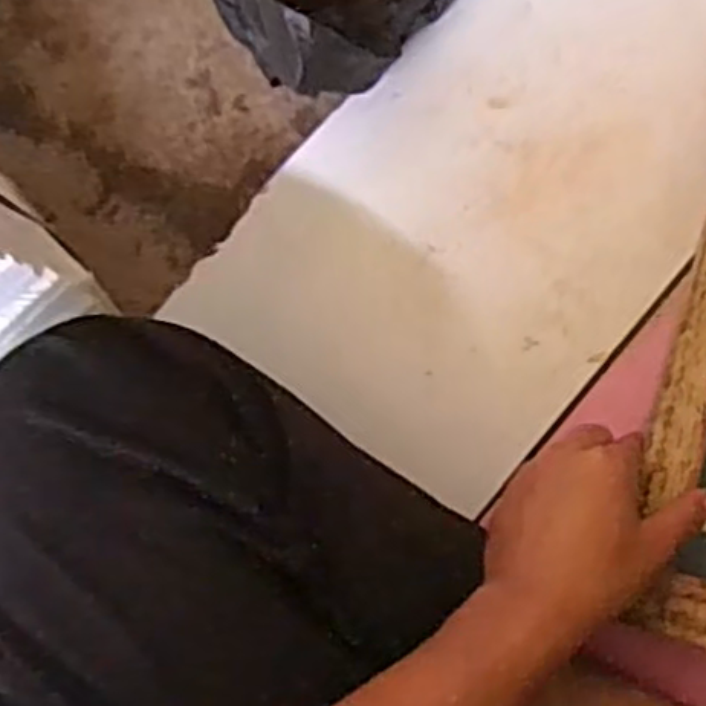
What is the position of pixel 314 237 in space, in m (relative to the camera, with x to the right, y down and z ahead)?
(-0.022, -0.073, 0.633)

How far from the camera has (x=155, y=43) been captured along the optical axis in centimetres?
69.7

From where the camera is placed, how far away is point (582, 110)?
0.608m

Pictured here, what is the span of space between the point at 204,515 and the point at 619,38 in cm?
38.9

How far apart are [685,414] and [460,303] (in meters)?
0.157

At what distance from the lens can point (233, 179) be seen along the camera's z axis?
0.677m

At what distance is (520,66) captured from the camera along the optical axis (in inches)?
24.45

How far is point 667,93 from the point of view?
0.594 m

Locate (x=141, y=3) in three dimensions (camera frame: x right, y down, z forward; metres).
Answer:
(-0.139, -0.238, 0.701)

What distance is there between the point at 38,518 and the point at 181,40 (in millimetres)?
359

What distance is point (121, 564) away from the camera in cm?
47.7

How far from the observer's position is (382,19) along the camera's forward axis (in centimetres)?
61.6

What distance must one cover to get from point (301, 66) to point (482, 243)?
151 mm

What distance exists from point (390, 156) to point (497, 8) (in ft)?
0.392

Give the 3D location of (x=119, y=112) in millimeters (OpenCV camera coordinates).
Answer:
(-153, -163, 700)

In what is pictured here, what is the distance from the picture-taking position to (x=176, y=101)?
689 millimetres

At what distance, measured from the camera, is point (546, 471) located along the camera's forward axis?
50.0 centimetres

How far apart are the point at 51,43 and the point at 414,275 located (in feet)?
0.999
